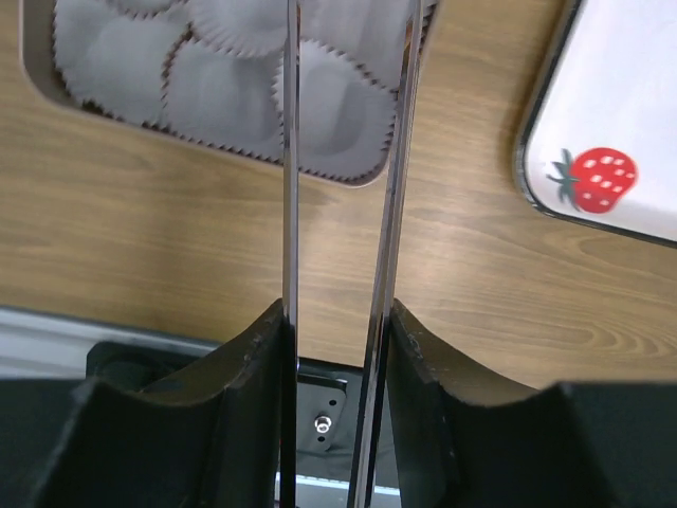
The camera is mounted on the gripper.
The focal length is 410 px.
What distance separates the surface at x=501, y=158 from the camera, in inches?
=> 11.0
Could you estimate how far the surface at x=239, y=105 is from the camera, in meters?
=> 0.243
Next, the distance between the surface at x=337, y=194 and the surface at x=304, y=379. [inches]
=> 6.1
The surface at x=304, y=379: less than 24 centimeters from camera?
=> no
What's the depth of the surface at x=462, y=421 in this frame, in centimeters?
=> 5.0
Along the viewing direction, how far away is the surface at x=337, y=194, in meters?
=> 0.281
